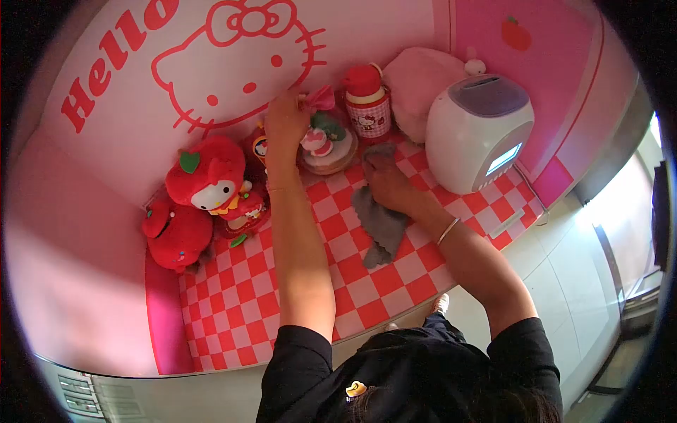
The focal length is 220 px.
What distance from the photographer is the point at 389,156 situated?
414 millimetres

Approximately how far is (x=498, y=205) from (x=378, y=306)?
0.974 feet

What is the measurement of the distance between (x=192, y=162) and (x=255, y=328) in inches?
12.90

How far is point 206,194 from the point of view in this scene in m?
0.367

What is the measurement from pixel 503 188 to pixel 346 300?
378mm

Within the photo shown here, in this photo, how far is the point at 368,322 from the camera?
322 mm

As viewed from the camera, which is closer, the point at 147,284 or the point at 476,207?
the point at 476,207

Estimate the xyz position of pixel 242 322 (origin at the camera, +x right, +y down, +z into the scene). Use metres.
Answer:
(-0.193, 0.217, 0.375)

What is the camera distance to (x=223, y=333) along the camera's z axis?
373 millimetres

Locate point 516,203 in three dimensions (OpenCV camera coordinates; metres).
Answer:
(0.358, -0.023, 0.328)

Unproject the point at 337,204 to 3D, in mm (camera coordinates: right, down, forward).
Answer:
(-1, -21, 430)

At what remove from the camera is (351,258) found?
0.378 meters

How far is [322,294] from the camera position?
30.2 centimetres

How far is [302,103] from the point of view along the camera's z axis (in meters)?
0.311

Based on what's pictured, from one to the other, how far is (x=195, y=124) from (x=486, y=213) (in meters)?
0.588

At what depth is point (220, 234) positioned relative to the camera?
47.3 cm

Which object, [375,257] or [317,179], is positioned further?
[317,179]

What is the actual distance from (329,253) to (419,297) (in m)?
0.177

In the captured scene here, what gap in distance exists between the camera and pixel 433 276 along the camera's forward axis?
32.9 cm

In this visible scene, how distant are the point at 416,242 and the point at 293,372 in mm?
279
